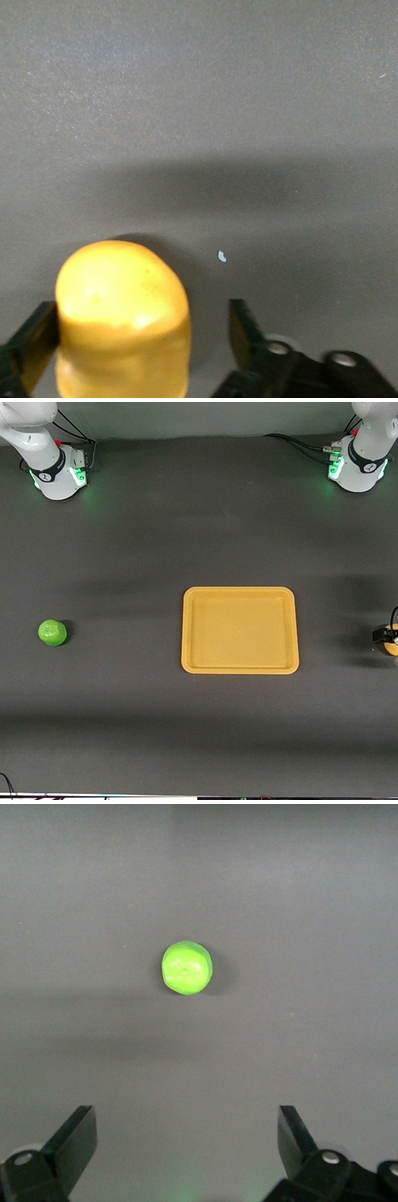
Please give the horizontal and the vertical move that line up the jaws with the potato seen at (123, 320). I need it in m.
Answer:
Left 0.006 m, then up 0.018 m.
